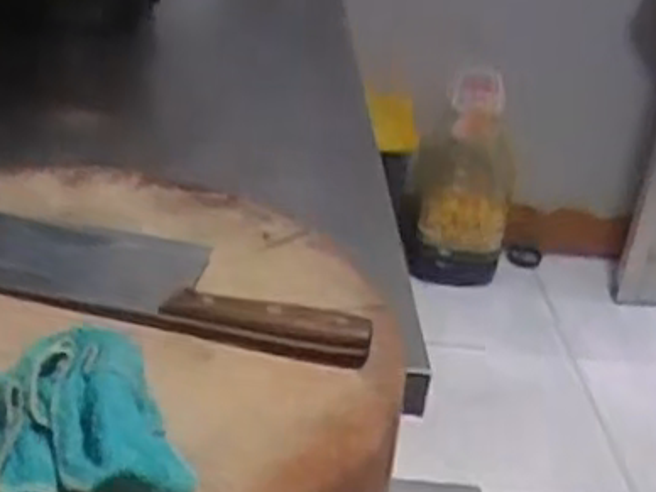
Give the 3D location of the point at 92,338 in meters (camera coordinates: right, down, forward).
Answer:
(-0.127, 0.050, 0.577)

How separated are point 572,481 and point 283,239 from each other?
1387mm

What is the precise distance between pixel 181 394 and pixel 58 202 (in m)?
0.243

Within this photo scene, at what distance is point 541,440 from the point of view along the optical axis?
2.056m

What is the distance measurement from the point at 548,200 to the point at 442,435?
0.860 m

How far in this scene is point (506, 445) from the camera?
200.3 cm

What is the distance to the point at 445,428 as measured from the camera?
1.949 meters

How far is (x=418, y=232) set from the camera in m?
2.437

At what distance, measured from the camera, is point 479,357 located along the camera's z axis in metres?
2.218

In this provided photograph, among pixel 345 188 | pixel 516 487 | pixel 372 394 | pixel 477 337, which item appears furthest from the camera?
pixel 477 337

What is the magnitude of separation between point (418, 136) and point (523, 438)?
81.4 cm

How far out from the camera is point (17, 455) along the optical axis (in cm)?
52.4

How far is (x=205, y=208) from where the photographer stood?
801 millimetres

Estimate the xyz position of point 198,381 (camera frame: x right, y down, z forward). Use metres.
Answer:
(-0.074, 0.078, 0.619)

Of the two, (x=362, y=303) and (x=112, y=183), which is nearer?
(x=362, y=303)

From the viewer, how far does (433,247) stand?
2.471 m

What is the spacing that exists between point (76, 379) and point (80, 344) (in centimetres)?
2.7

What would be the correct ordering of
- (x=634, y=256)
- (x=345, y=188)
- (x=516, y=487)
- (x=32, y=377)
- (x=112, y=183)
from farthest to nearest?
(x=634, y=256), (x=516, y=487), (x=345, y=188), (x=112, y=183), (x=32, y=377)

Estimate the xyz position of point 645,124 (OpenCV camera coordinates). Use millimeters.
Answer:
(779, -300, 2737)

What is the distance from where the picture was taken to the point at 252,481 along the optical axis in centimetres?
55.7

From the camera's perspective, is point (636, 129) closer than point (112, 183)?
No

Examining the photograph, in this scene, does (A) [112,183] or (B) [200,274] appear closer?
(B) [200,274]

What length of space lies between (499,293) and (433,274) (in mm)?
151
